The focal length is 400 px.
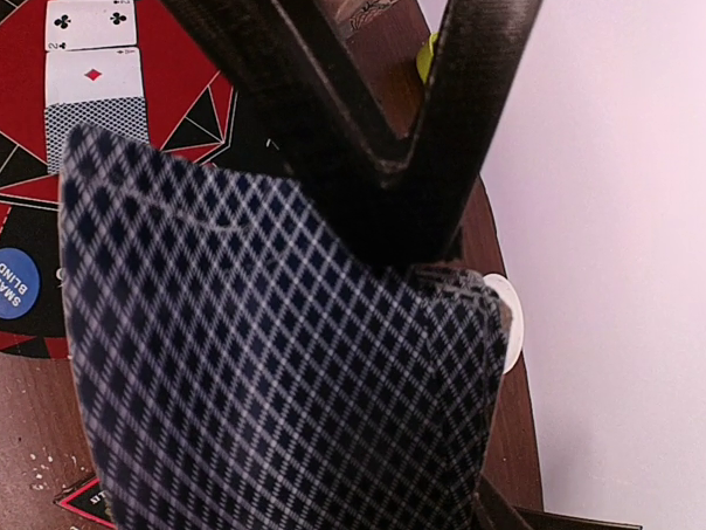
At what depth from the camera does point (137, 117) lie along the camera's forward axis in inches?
10.79

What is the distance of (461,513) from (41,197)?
1.011 ft

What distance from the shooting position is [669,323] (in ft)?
1.291

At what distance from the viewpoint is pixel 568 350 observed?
1.669ft

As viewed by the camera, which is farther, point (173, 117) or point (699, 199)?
point (699, 199)

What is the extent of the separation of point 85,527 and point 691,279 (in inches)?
25.86

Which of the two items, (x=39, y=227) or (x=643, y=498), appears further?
(x=643, y=498)

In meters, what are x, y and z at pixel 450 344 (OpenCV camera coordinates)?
(0.016, 0.013, 0.061)

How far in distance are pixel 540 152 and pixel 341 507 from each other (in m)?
0.545

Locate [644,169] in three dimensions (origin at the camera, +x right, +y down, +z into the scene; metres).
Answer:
(0.363, -0.119, 0.392)

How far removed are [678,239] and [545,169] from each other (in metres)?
0.207

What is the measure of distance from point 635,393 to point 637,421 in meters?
0.046

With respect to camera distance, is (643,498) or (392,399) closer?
(392,399)

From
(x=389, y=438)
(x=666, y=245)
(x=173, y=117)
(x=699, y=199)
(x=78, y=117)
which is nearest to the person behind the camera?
(x=389, y=438)

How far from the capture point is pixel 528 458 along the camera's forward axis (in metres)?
0.535

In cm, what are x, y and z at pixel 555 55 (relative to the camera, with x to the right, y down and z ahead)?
(27.7, -28.6, 44.2)

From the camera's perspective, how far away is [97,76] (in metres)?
0.255

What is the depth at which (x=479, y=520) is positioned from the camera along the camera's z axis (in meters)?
0.062

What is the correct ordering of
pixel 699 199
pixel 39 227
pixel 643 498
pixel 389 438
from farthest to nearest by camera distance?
pixel 643 498 → pixel 699 199 → pixel 39 227 → pixel 389 438

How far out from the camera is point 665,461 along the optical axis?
398 mm

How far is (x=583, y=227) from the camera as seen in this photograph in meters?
0.468

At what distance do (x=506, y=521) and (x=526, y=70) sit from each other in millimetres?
573

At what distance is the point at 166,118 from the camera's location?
0.958 feet
